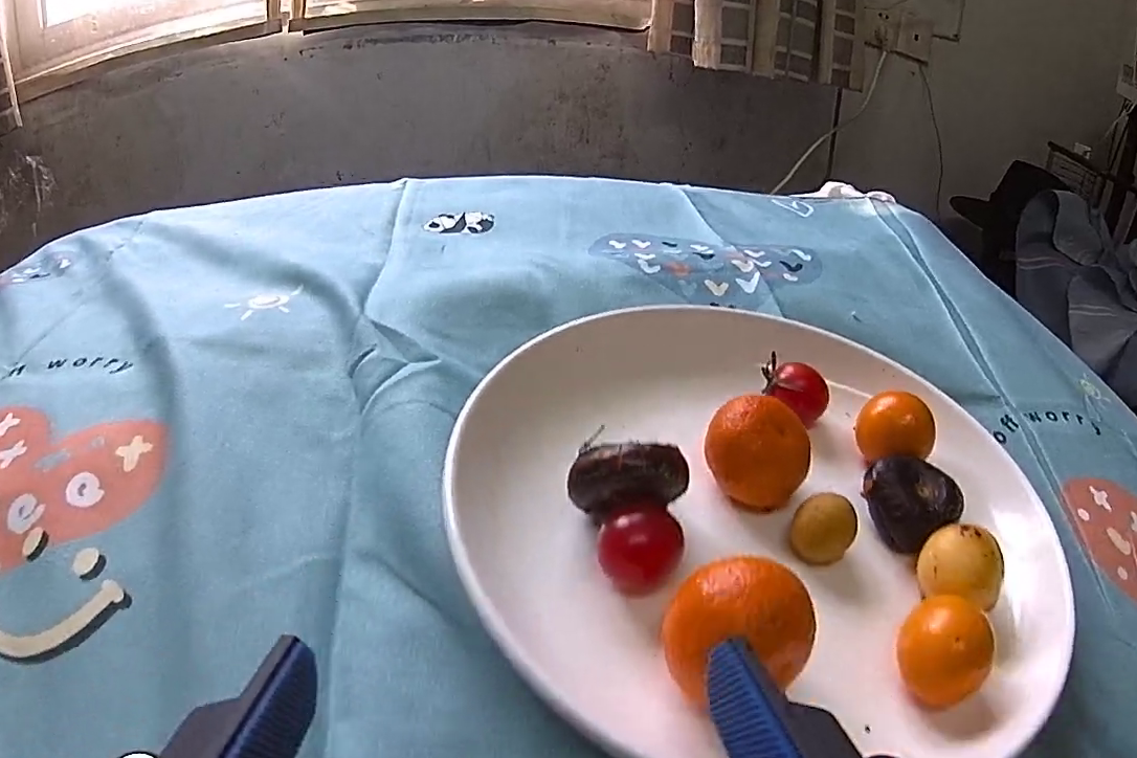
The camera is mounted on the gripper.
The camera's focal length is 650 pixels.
Query: Which of these is tinier in real life, the smaller red tomato at column 640, row 543 or the orange fruit at column 756, row 440?
Result: the smaller red tomato
Query: Holding the camera still, in which sideways direction must the orange fruit at column 756, row 440 be moved to be centred in the image?
Result: left
Query: Imagine sliding the smaller red tomato at column 640, row 543 to where the orange fruit at column 756, row 440 is: how far left/right, up/down and forward/back does it go, by the camera's axes?
Result: right by 5.2 centimeters / up by 3.6 centimeters / forward by 2.7 centimeters
Query: camera frame: the location of the orange fruit at column 756, row 440 relative to the white plate at column 645, row 374, as left/right, up/down, forward/back distances?
Result: right by 3.0 centimeters / down by 3.4 centimeters / back by 6.5 centimeters
